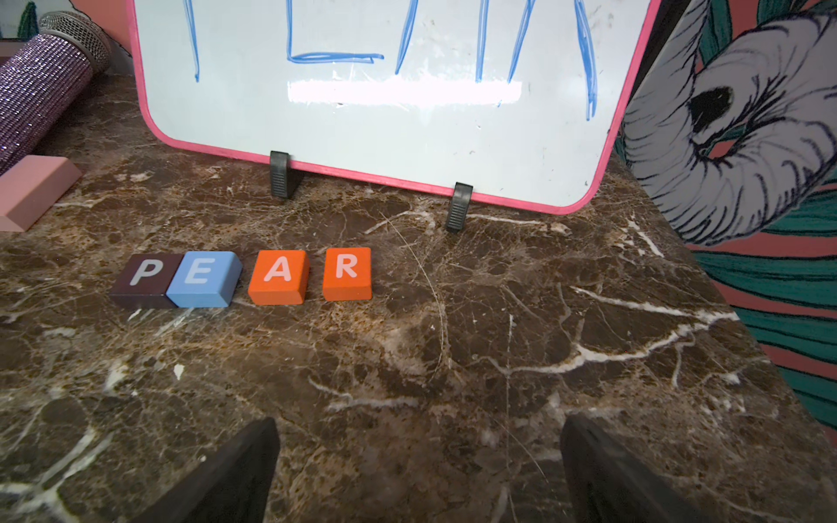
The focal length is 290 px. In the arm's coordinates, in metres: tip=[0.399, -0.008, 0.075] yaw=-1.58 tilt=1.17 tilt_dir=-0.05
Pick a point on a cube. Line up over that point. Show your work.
Cube: at (347, 278)
Going straight down, the gripper lands at: (405, 468)
Offset right in the picture ≈ -0.040 m
Offset up in the picture ≈ 0.091 m
Picture right, in the arm's axes = (cos(yaw), sin(yaw)) = (cos(-1.58), sin(-1.58)) = (-0.009, -1.000)
Picture up, in the arm's axes = (-sin(yaw), cos(yaw)) = (1.000, -0.009)
Move = offset right * picture right + offset up * picture up = -0.040 * (-0.009, -1.000) + 0.091 * (1.000, -0.009) = (0.091, 0.039) m
New position = tip + move = (0.399, -0.008) + (0.091, 0.039) = (0.490, 0.031) m
Distance to move = sqrt(0.091^2 + 0.039^2) = 0.099 m
Lined up already (within 0.02 m)? 0.099 >= 0.02, so no
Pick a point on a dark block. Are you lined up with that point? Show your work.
Dark block: at (144, 273)
Going straight down, the gripper lands at: (405, 468)
Offset right in the picture ≈ -0.158 m
Offset up in the picture ≈ 0.087 m
Picture right, in the arm's axes = (cos(yaw), sin(yaw)) = (cos(-1.58), sin(-1.58)) = (-0.009, -1.000)
Picture up, in the arm's axes = (-sin(yaw), cos(yaw)) = (1.000, -0.009)
Move = offset right * picture right + offset up * picture up = -0.158 * (-0.009, -1.000) + 0.087 * (1.000, -0.009) = (0.088, 0.157) m
New position = tip + move = (0.399, -0.008) + (0.088, 0.157) = (0.487, 0.149) m
Distance to move = sqrt(0.088^2 + 0.157^2) = 0.180 m
Lined up (within 0.02 m)? 0.180 >= 0.02, so no
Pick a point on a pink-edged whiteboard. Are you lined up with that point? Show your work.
Pink-edged whiteboard: at (420, 95)
Going straight down, the gripper lands at: (405, 468)
Offset right in the picture ≈ -0.001 m
Offset up in the picture ≈ 0.189 m
Picture right, in the arm's axes = (cos(yaw), sin(yaw)) = (cos(-1.58), sin(-1.58)) = (-0.009, -1.000)
Picture up, in the arm's axes = (-sin(yaw), cos(yaw)) = (1.000, -0.009)
Move = offset right * picture right + offset up * picture up = -0.001 * (-0.009, -1.000) + 0.189 * (1.000, -0.009) = (0.189, -0.001) m
New position = tip + move = (0.399, -0.008) + (0.189, -0.001) = (0.588, -0.009) m
Distance to move = sqrt(0.189^2 + (-0.001)^2) = 0.189 m
Lined up (within 0.02 m)? 0.189 >= 0.02, so no
